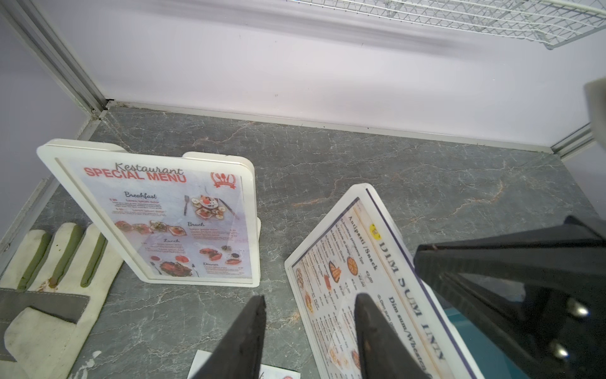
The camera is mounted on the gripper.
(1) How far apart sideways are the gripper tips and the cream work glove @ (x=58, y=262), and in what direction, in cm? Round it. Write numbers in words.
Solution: thirty-five centimetres to the left
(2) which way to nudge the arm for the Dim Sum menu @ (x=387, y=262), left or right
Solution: right
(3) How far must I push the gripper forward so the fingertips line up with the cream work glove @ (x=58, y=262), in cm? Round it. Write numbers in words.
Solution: sixteen centimetres
